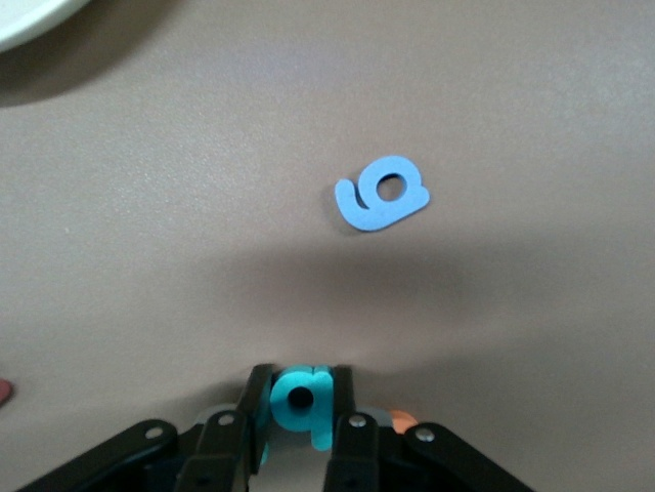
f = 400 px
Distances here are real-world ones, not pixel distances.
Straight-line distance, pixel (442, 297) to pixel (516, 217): four centimetres.
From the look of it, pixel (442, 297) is sixteen centimetres from the camera.
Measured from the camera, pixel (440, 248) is sixteen centimetres away.
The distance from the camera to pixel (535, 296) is sixteen centimetres.
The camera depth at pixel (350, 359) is sixteen centimetres.
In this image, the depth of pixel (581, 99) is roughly sixteen centimetres.
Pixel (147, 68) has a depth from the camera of fifteen centimetres.
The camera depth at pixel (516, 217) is sixteen centimetres.
